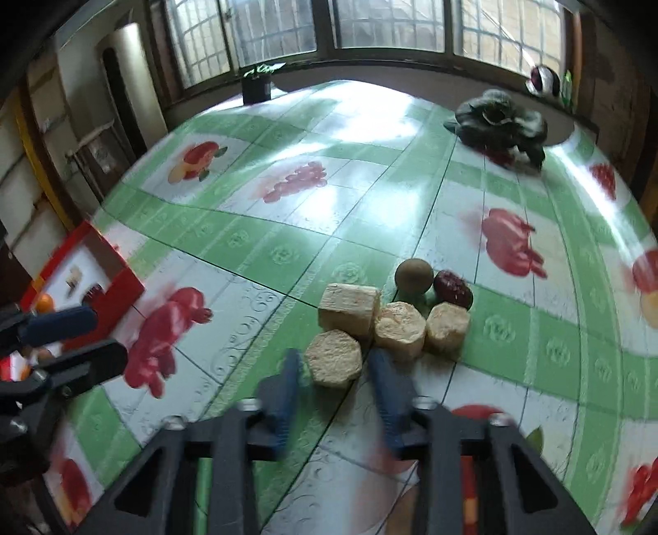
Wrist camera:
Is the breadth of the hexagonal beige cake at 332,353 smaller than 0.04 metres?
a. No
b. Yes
b

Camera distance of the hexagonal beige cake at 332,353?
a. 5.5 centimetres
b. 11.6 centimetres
b

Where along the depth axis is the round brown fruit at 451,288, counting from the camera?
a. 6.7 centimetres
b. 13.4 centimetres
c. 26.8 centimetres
b

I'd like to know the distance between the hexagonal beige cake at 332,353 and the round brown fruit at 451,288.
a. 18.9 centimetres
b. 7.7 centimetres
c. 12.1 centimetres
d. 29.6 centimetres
b

